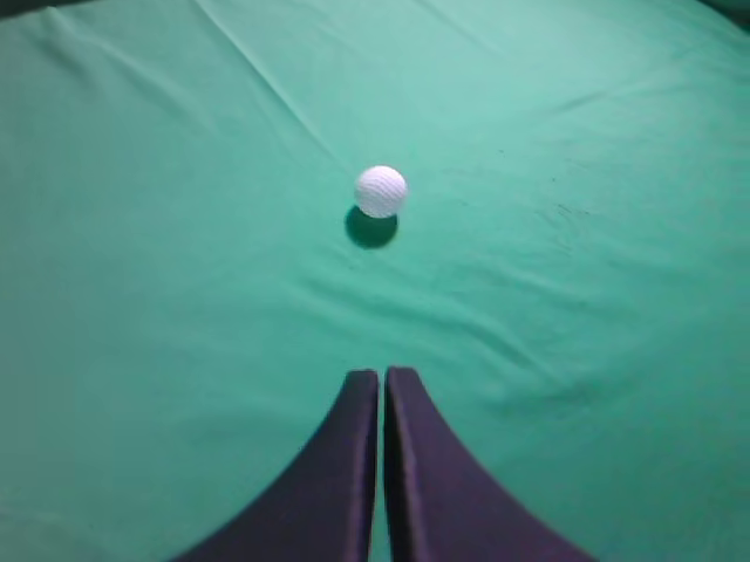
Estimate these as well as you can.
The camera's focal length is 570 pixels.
Q: Tell me the width of the ball in the real world. Measure in meters. Number only.
A: 0.037
Q: Tell me the distance from the viewpoint to the ball. Measure in meters. Number only.
A: 0.416
